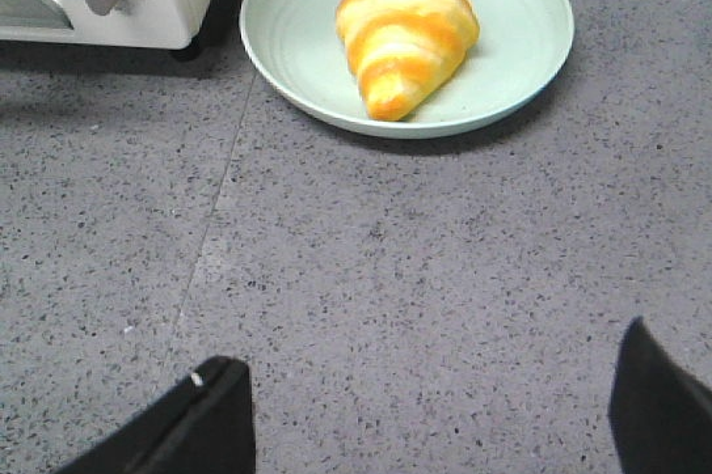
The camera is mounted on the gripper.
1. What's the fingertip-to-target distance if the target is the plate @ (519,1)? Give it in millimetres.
356 mm
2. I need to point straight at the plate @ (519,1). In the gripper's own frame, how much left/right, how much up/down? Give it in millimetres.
Right: 62 mm, then up: 57 mm
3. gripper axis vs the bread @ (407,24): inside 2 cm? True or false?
False
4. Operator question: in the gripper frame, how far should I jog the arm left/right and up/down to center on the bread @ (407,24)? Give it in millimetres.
Left: 10 mm, then up: 48 mm
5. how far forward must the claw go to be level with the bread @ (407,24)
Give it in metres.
0.271 m
